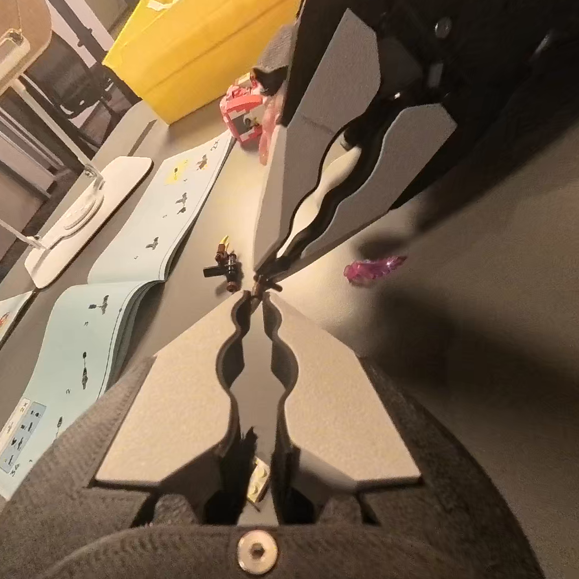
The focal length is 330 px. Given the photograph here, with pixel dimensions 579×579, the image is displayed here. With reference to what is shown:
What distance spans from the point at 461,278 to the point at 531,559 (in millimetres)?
126

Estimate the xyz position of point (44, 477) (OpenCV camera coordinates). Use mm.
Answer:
(-48, 37, 56)

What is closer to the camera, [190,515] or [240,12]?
[190,515]

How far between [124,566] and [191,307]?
205 mm

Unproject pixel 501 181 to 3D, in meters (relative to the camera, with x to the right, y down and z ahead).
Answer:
(0.106, -0.052, 0.185)

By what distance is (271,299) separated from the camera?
4.94 inches

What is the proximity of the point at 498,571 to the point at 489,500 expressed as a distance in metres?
0.01

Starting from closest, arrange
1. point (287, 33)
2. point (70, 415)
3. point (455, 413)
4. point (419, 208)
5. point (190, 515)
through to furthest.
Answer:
point (190, 515) < point (455, 413) < point (287, 33) < point (419, 208) < point (70, 415)

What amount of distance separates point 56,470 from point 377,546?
6.1cm

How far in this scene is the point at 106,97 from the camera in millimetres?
2843

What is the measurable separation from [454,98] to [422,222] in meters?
0.06

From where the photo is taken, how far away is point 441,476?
64mm

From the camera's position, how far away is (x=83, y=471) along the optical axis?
0.06 m

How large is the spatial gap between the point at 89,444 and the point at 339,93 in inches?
5.59

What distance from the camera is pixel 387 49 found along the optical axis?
143 millimetres

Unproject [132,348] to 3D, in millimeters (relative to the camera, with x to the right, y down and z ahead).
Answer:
(-124, 48, 242)

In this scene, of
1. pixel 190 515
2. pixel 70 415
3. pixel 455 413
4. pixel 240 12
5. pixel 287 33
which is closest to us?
pixel 190 515

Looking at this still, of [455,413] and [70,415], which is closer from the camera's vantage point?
[455,413]

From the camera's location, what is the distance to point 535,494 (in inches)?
4.13

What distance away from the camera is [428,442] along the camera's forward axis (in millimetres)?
71

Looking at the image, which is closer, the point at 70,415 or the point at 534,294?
the point at 534,294

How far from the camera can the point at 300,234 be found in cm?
16.5

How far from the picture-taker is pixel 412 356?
149 millimetres
